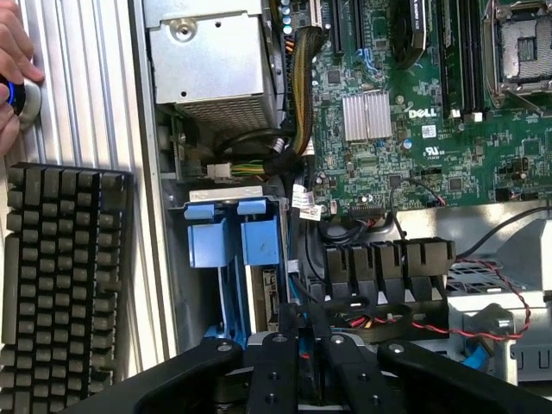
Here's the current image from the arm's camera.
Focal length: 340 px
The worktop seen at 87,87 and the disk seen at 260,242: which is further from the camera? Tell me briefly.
I'd go with the worktop.
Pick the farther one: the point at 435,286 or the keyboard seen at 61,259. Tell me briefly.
The keyboard seen at 61,259, it's more distant.
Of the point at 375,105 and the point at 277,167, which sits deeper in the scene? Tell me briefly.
My answer is the point at 375,105.
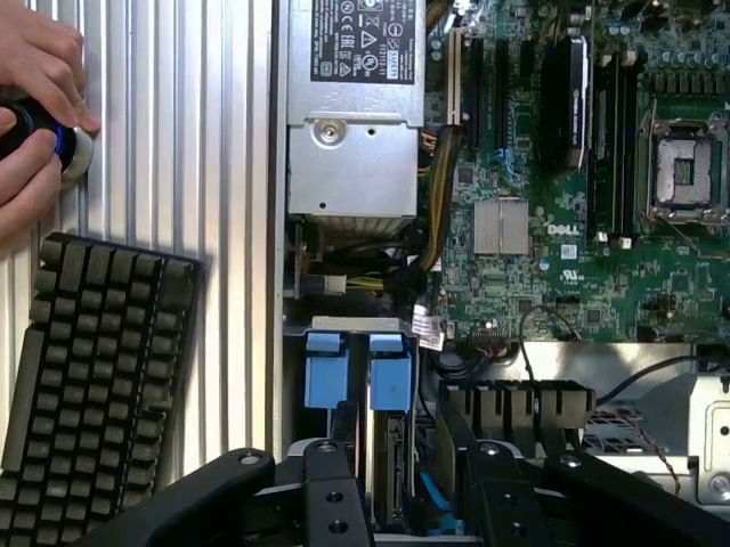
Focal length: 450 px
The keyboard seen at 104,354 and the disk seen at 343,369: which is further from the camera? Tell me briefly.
I'd go with the keyboard.
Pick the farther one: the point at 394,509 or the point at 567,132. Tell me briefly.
The point at 567,132, it's more distant.
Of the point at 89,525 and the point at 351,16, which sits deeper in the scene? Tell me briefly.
My answer is the point at 89,525.
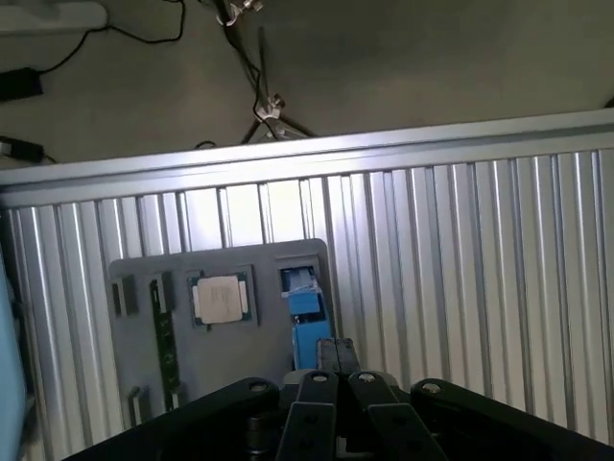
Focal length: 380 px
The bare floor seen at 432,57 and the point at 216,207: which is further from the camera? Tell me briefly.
I'd go with the bare floor seen at 432,57.
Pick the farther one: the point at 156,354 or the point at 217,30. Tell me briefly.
The point at 217,30, it's more distant.
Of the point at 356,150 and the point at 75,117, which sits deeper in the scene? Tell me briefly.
My answer is the point at 75,117.
